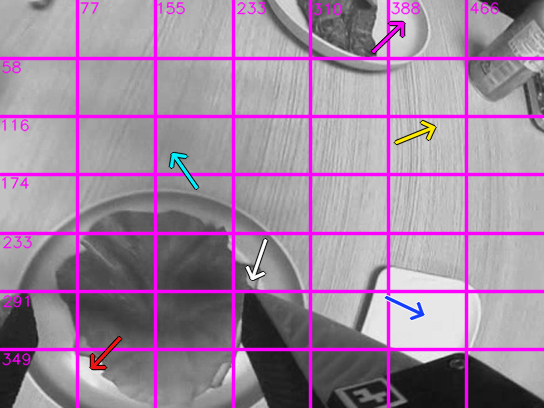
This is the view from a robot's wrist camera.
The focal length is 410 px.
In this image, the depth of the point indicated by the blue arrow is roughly thirty-four centimetres.
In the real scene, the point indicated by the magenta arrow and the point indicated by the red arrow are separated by fifty centimetres, point to point.
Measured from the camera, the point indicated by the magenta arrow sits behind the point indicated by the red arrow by nineteen centimetres.
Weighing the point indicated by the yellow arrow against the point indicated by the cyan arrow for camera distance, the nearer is the point indicated by the cyan arrow.
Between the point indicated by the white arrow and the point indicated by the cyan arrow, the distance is thirteen centimetres.
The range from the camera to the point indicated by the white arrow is twenty-eight centimetres.
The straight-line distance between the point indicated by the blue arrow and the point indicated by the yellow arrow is twenty-one centimetres.
